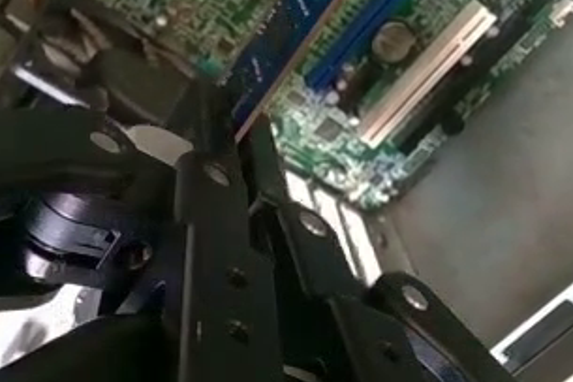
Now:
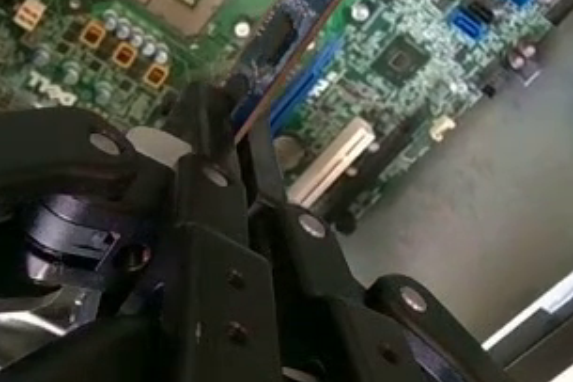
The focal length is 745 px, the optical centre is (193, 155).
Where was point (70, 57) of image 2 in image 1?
out of view
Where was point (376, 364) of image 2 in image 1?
on the gripper
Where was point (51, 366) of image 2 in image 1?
on the gripper
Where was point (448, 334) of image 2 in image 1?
on the gripper
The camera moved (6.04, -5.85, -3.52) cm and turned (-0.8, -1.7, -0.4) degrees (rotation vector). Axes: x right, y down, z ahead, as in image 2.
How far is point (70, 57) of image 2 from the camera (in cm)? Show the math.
In image 1: out of view, so can't triangulate
Depth by eye ≈ 37.0 cm
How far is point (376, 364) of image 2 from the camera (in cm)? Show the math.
In image 1: it moves with the camera, so can't triangulate
Depth by eye ≈ 8.7 cm
